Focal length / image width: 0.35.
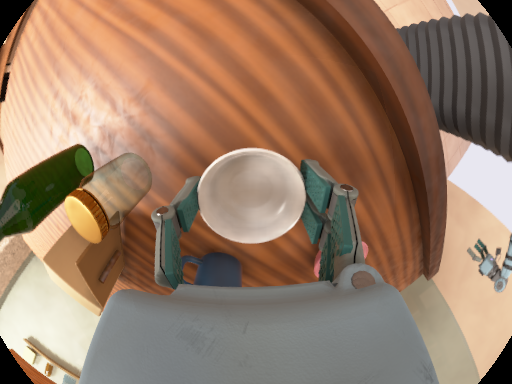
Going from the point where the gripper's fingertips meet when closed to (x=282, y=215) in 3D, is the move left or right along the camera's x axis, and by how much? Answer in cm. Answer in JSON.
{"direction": "right", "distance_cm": 2.6}

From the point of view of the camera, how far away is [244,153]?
111mm

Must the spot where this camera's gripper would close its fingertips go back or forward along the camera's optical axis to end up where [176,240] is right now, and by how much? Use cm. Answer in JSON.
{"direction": "back", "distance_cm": 4.7}

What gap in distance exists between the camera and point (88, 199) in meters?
0.10

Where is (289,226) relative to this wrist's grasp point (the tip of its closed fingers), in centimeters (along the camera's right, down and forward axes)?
(3.0, 2.6, 0.7)

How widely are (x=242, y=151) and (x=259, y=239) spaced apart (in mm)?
75

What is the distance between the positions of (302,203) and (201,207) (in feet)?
0.24

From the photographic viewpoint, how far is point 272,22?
0.413 feet

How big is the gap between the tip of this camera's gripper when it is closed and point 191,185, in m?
0.04

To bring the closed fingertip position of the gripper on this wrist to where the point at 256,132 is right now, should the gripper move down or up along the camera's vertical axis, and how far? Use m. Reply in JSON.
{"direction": "up", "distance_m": 0.067}

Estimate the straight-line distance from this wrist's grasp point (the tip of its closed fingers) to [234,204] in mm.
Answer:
25

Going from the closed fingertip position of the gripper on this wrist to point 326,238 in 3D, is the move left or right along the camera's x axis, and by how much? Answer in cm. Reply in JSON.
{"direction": "right", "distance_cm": 4.5}

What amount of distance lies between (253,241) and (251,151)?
7.6 cm

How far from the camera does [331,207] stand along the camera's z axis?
93mm

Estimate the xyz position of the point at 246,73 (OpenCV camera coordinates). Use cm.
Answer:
(-1.0, -12.3, 15.6)

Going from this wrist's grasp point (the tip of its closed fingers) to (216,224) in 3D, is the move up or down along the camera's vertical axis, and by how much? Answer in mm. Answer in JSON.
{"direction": "down", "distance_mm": 25}

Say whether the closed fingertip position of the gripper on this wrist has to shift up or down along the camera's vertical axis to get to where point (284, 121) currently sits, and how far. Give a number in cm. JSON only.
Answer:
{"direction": "up", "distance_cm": 7.9}

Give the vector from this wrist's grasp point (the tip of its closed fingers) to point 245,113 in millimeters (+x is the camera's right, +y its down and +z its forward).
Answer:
(-8, -85, 47)

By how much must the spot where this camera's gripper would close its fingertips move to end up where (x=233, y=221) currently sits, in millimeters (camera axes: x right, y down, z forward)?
(-16, 24, 20)

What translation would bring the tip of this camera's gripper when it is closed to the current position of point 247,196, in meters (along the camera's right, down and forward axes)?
(-0.004, 0.002, 0.016)
